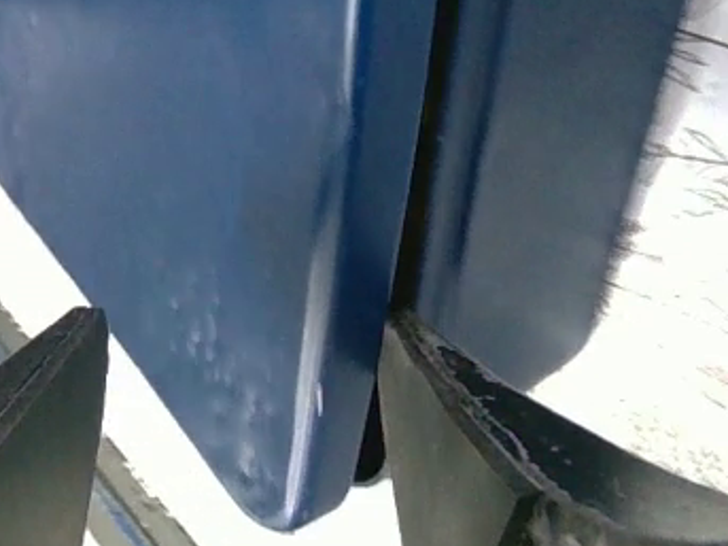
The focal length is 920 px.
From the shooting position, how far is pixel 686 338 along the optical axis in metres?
0.19

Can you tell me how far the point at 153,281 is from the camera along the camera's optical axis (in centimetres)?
19.8

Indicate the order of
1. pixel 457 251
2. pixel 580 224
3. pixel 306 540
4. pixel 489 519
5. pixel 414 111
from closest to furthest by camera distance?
pixel 489 519
pixel 414 111
pixel 457 251
pixel 580 224
pixel 306 540

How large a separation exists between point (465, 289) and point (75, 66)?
0.10 metres

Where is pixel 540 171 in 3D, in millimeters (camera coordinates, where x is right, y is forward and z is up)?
(29, 161, 18)

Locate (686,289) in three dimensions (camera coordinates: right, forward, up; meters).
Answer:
(0.062, 0.189, -0.003)

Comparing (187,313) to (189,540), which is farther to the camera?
(189,540)

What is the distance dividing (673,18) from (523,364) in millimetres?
73

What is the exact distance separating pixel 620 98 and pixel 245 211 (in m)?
0.07

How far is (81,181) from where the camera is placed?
0.707ft

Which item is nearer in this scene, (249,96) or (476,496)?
(476,496)

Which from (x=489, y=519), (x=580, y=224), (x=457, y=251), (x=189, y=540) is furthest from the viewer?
(x=189, y=540)

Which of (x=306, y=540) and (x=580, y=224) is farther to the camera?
(x=306, y=540)

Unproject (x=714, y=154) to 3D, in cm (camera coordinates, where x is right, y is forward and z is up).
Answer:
(6.2, 17.2, 2.2)

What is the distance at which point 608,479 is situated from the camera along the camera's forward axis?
83mm

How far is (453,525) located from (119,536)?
46.5cm

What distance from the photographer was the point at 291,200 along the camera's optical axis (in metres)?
0.14

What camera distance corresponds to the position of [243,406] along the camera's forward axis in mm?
179

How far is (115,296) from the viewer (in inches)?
8.61

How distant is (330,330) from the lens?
14.8 cm

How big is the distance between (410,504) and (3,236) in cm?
43.1

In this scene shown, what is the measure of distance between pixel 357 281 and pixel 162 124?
0.178ft

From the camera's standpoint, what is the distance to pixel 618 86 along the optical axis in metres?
0.16
